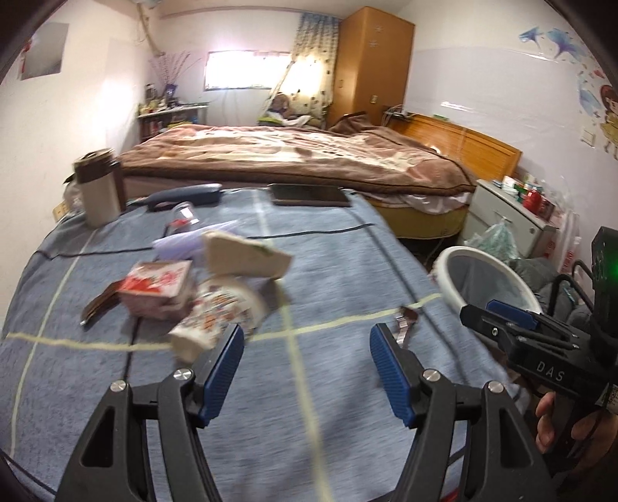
Estimate the distance between the camera and the spot at pixel 447,238.
1: 390 mm 2: 1031 mm 3: 634 mm 4: 1676 mm
2

For this image, determine the depth of the spot at pixel 207,95.
1: 2023 mm 2: 1351 mm 3: 3031 mm
1

How far does the camera sit from the spot at pixel 224,258?
1: 208 mm 2: 345 mm
1

How long would a straight line from the spot at pixel 141,156 to the spot at pixel 390,422 be?
1: 1105 mm 2: 713 mm 3: 1712 mm
1

